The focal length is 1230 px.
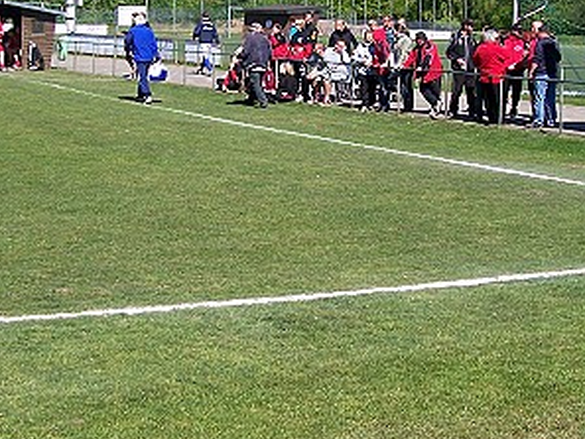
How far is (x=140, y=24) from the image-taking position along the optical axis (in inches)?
1044

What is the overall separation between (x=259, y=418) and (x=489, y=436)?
1.06 m

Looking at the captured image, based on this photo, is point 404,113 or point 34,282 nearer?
point 34,282

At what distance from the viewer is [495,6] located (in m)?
73.1

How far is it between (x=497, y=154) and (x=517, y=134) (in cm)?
280

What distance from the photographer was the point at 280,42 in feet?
90.4

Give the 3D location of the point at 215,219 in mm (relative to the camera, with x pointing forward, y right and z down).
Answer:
(11539, -720, -2)

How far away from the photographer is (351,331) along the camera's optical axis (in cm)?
741

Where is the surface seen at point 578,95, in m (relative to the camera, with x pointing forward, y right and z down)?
(29.42, 6.88, -2.98)

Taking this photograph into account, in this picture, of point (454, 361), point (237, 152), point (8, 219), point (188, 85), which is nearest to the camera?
point (454, 361)

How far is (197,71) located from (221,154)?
20.9m

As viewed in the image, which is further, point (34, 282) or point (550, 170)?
point (550, 170)

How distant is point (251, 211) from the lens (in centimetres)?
1205

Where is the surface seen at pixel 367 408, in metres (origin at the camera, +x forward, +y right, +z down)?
(5.98, 0.36, 0.91)

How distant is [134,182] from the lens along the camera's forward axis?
14.0 meters

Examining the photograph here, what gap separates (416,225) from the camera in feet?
37.6

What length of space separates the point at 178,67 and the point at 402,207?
28927mm

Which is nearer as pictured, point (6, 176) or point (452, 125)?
point (6, 176)

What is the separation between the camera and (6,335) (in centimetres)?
715

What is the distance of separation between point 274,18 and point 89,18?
2848cm

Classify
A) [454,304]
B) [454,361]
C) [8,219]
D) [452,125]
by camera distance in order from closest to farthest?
1. [454,361]
2. [454,304]
3. [8,219]
4. [452,125]

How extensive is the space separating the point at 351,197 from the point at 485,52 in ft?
33.7

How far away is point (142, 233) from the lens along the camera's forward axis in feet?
35.2
